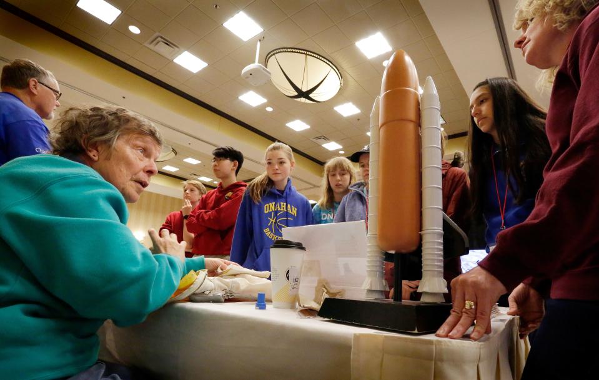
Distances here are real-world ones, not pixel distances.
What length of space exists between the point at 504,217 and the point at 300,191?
958 cm

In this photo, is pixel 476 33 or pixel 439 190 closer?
pixel 439 190

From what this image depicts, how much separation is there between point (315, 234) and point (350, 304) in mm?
320

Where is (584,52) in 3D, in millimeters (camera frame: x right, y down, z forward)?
(522, -251, 572)

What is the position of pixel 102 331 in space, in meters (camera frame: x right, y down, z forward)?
(-0.59, 0.42, 0.94)

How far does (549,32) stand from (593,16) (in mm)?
193

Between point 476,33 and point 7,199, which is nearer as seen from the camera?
point 7,199

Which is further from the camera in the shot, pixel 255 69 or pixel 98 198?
pixel 255 69

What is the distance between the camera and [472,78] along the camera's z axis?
4.64 metres

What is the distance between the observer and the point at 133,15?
4.36 metres

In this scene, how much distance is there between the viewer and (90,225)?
1.97 feet

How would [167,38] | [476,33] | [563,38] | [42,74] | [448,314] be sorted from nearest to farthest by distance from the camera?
1. [448,314]
2. [563,38]
3. [42,74]
4. [476,33]
5. [167,38]

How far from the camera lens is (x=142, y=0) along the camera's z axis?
4.09 metres

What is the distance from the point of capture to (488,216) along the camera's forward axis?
4.40 feet

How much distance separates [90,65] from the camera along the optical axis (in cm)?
512

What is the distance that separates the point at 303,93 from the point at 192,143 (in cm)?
340

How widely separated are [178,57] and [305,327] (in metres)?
5.69

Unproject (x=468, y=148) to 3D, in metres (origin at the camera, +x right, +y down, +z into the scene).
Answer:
(0.83, -0.21, 1.54)

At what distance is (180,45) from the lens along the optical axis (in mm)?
4926

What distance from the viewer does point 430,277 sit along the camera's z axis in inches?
22.7

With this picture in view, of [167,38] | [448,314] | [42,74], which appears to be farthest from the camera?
[167,38]

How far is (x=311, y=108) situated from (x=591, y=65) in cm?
621

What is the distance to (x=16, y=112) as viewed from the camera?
1777mm
